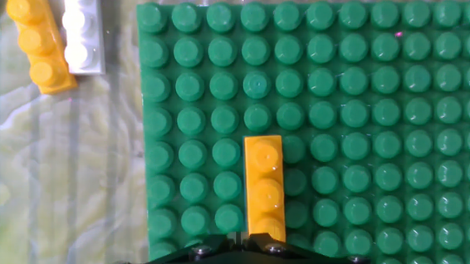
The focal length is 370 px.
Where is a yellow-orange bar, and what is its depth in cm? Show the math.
Position in the image: (264, 173)
Endpoints: (246, 189), (283, 188)
Apparent size = √((283 - 246)² + (189 - 188)²) = 37 px
Actual size ≈ 3.2 cm
Distance from the camera = focal length × actual size / apparent size = 370 × 3.2 / 37 = 32.0 cm
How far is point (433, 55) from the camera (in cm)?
36.8
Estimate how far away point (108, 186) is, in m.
0.403
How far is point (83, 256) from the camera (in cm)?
40.2
